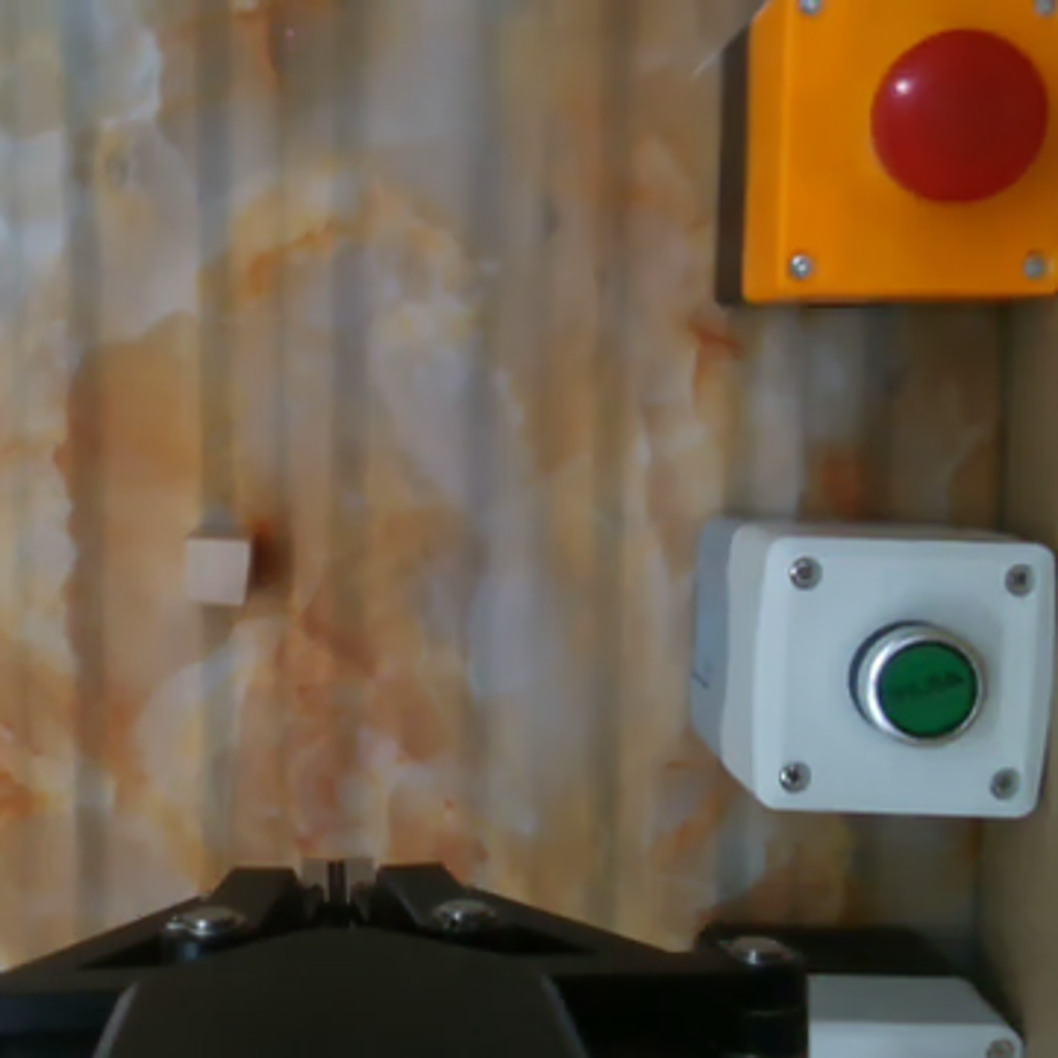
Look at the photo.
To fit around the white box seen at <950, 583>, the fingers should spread 9.2 centimetres.
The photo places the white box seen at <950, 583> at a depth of 33.3 centimetres.
